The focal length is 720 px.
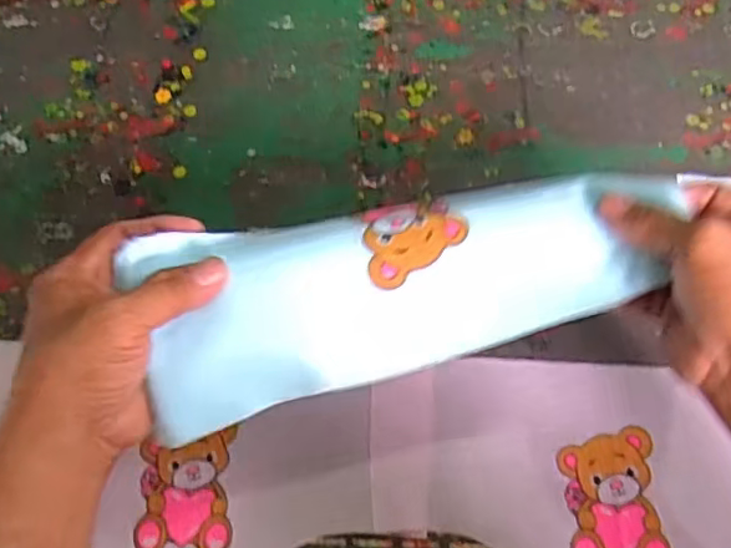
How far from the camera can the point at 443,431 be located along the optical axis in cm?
46.6

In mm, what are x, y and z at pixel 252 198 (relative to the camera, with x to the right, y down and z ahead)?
(-84, -56, 537)

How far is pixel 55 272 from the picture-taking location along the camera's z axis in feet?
1.215

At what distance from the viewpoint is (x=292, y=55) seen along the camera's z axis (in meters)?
0.605

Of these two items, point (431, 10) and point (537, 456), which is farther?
point (431, 10)

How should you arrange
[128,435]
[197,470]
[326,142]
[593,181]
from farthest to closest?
[326,142] → [197,470] → [593,181] → [128,435]

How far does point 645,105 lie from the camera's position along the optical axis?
1.864 feet

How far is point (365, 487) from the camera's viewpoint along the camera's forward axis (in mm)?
453

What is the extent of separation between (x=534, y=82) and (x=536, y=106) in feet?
0.079

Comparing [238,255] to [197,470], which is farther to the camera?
[197,470]

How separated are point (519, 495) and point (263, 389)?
18.1 centimetres

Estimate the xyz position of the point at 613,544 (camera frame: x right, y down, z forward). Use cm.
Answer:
(15.0, 16.4, 43.2)

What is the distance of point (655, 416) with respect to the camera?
0.461 m

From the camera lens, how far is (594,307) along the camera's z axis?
391mm

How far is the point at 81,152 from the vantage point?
0.570m

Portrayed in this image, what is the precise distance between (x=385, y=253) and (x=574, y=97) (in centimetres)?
26.9

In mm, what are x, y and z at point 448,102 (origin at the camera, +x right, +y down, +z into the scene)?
(67, -137, 576)

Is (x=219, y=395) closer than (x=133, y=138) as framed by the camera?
Yes

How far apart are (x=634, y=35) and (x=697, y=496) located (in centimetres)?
37.2

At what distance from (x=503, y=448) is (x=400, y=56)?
32.9cm

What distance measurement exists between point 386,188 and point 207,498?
0.827 feet

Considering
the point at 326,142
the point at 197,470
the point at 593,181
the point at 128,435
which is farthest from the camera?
the point at 326,142

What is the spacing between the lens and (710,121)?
560mm
